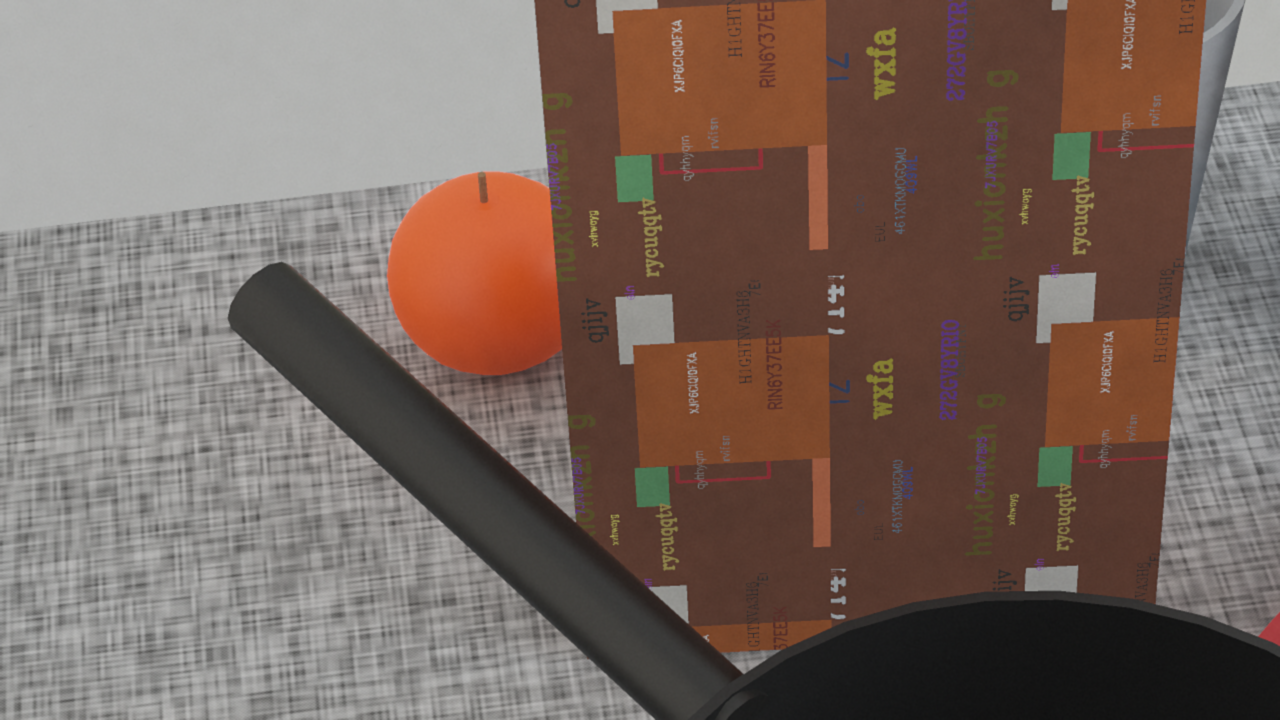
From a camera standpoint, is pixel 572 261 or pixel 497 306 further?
pixel 497 306

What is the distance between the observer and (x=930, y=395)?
0.904 meters

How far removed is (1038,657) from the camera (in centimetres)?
83.7

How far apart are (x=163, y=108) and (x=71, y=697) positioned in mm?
1339

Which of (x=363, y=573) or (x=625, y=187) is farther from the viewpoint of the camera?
(x=363, y=573)

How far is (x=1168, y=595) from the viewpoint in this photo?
0.979m

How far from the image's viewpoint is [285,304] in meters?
0.870

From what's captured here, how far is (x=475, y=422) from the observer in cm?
104.2

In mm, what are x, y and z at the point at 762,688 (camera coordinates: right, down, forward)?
(29, 77, 813)

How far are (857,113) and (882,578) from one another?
0.163 m

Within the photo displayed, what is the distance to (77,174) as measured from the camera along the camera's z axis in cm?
222.9

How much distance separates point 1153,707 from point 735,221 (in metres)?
0.156

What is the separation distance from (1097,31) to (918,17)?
43 millimetres

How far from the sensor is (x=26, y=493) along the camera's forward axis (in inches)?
40.50

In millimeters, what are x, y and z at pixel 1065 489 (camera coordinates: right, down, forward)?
(113, 35, 929)

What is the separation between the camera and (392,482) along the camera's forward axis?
102.5 cm

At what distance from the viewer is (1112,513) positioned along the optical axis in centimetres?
93.6

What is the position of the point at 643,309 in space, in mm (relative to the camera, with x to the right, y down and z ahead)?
(1, -13, 881)

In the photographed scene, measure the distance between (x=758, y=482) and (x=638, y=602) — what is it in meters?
0.110

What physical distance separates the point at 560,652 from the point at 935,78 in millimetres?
225
